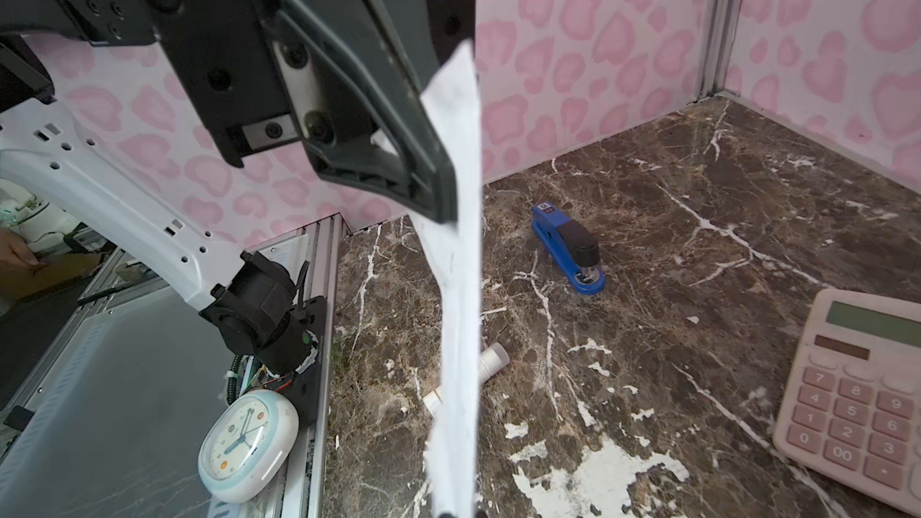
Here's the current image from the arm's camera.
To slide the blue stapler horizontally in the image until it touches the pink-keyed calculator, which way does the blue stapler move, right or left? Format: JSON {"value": "right"}
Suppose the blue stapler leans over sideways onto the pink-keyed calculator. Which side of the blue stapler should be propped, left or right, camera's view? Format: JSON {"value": "right"}
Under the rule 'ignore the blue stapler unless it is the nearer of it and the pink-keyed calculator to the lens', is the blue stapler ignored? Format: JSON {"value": "yes"}
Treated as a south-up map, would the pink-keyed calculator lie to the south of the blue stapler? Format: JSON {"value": "no"}
